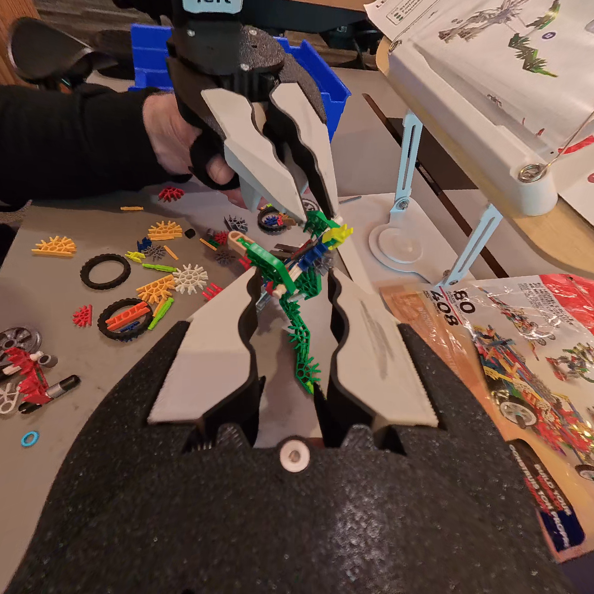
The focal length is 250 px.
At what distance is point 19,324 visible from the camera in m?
0.229

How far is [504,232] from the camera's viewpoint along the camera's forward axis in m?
0.398

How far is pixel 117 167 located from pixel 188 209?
0.273ft

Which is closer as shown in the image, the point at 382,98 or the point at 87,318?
the point at 87,318

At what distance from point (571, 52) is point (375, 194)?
0.827 ft

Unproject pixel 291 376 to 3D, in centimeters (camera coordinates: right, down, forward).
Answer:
(-0.5, 7.6, 23.8)

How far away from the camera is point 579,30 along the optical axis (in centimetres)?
15.7

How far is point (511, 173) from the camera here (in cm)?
14.4

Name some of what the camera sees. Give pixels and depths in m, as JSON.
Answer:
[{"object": "printed parts bag", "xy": [514, 337], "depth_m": 0.288}]

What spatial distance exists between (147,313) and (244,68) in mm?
216

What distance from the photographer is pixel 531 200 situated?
0.143m

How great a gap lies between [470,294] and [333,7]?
767 mm

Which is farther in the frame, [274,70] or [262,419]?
[262,419]

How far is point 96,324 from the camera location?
24.0 centimetres

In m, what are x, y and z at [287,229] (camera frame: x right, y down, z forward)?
(-0.013, -0.093, 0.340)

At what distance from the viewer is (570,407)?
248 millimetres

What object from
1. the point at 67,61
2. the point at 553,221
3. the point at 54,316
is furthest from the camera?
the point at 67,61

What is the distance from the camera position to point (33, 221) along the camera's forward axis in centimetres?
29.0
